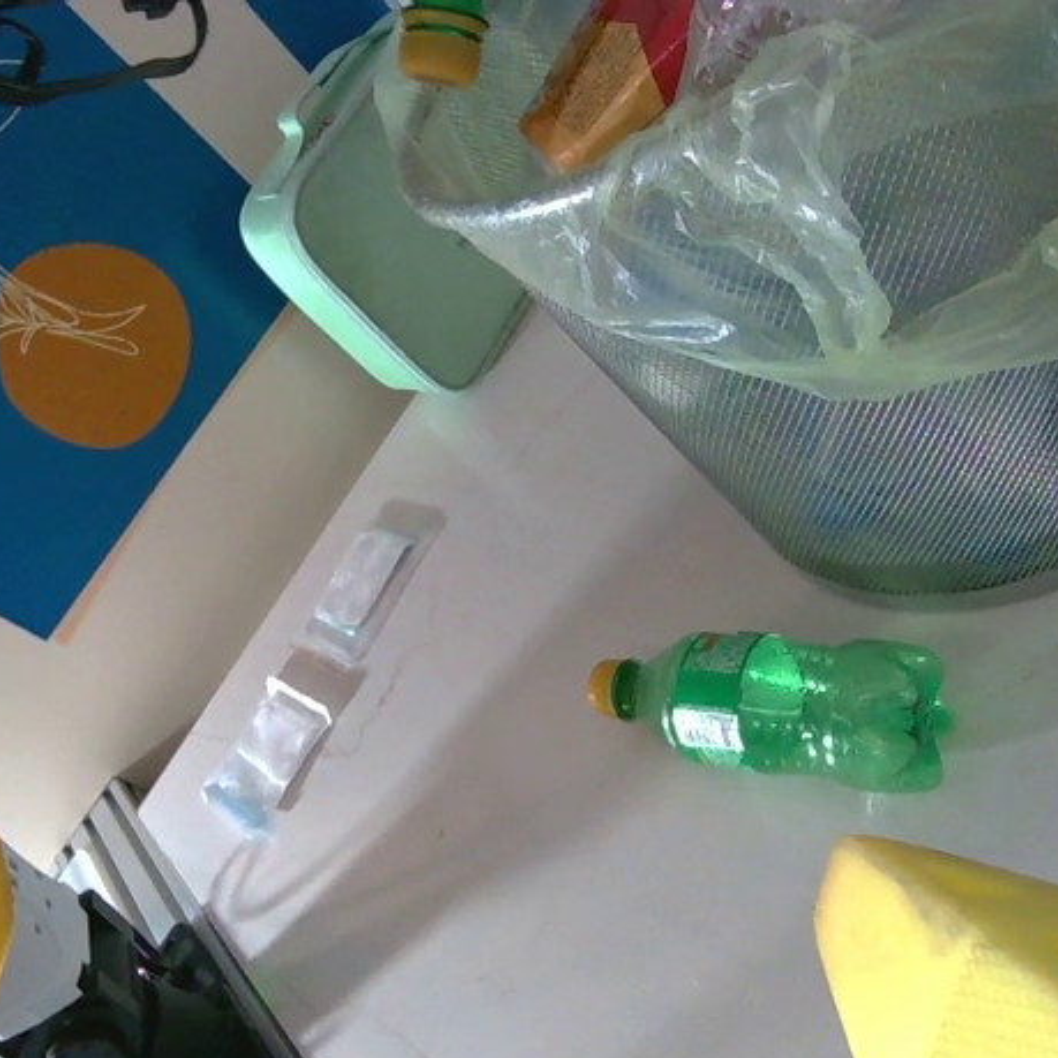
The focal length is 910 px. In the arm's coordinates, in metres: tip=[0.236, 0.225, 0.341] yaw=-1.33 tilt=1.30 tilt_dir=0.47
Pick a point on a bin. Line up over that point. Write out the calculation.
Bin: pixel (960, 416)
Where the gripper would land: right of the image
Error right in the image ≈ 0.082 m, ignoring height (the point only appears left of the landing spot because of the viewpoint)
Error up in the image ≈ 0.203 m
Image right, in the arm's axes = (cos(yaw), sin(yaw)) = (cos(-1.33), sin(-1.33)) = (0.238, -0.971)
Image up, in the arm's axes = (-sin(yaw), cos(yaw)) = (0.971, 0.238)
Move = error right × image right + error up × image up = 0.082 × (0.238, -0.971) + 0.203 × (0.971, 0.238) = (0.217, -0.031) m
Target = tip + move = (0.236, 0.225) + (0.217, -0.031) = (0.453, 0.194) m
Distance to move = √(0.217² + (-0.031)²) = 0.219 m
Lined up before the move (within 0.02 m)? 0.219 ≥ 0.02, so no
